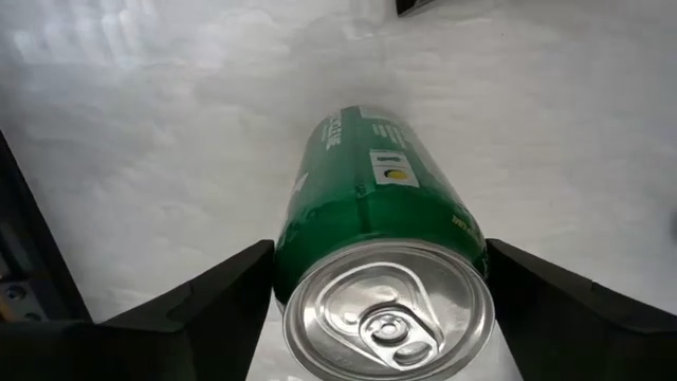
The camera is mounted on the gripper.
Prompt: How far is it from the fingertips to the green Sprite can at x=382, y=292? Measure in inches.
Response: 1.2 in

